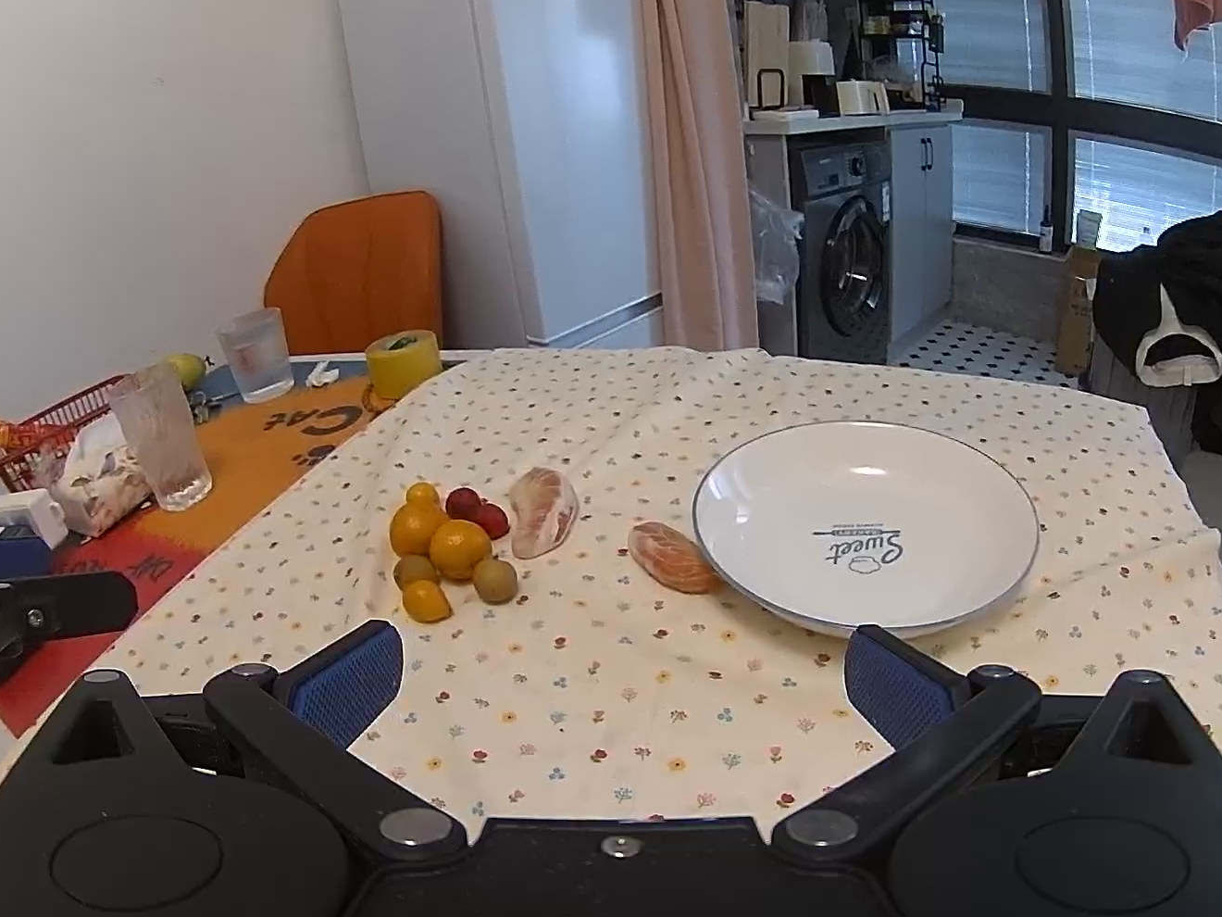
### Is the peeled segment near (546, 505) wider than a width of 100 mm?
no

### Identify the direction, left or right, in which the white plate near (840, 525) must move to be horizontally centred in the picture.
left

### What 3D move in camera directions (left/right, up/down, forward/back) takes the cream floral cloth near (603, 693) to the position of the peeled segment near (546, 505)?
left: 40 mm, up: 88 mm and forward: 123 mm

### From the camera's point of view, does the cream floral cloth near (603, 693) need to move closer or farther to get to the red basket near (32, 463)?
farther

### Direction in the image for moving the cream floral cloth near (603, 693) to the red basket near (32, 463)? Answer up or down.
up

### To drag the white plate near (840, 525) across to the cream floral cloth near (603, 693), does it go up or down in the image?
down

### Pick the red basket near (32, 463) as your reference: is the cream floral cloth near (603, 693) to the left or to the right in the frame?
right

